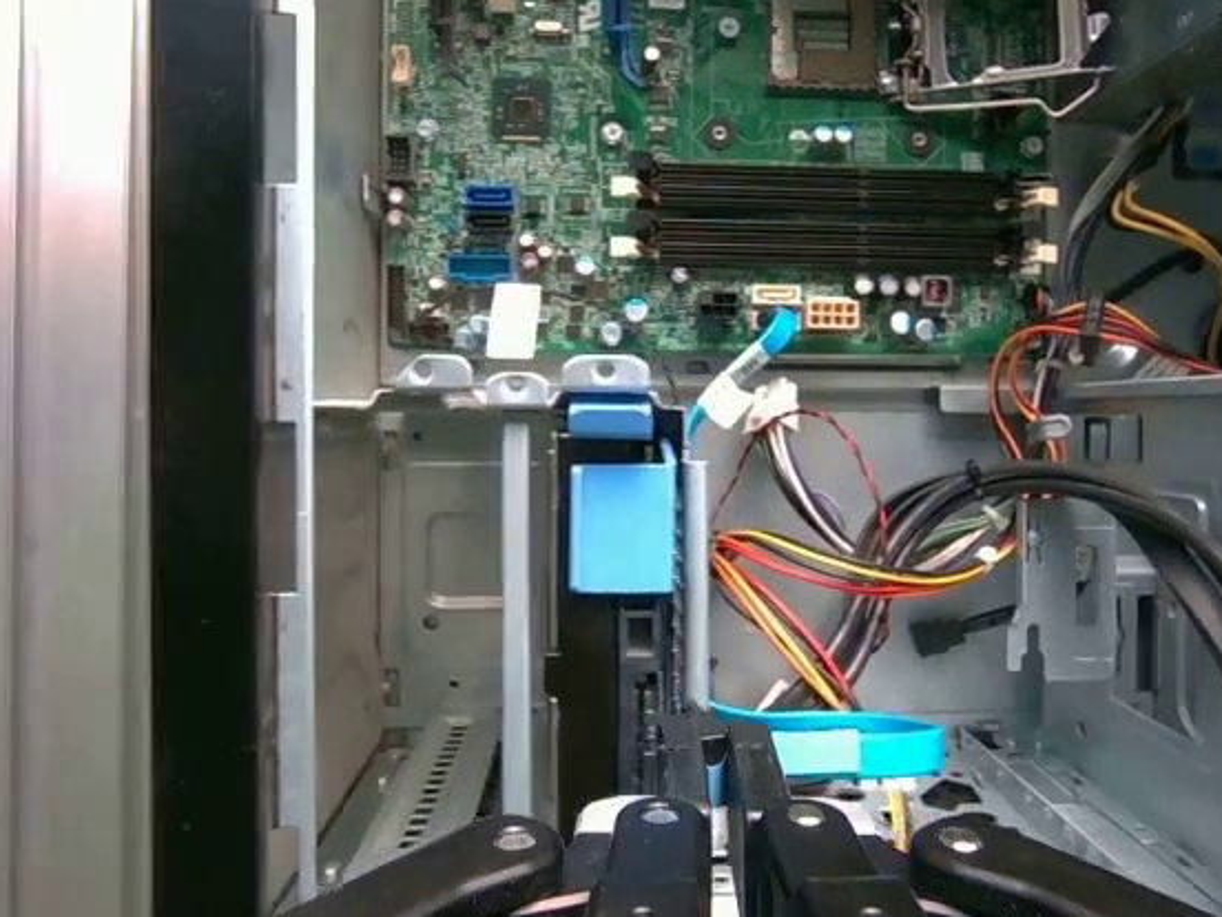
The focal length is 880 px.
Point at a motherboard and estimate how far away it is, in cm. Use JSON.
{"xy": [658, 116], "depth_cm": 31.7}
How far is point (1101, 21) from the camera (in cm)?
30.0
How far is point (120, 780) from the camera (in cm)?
32.4
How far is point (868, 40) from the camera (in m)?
0.32
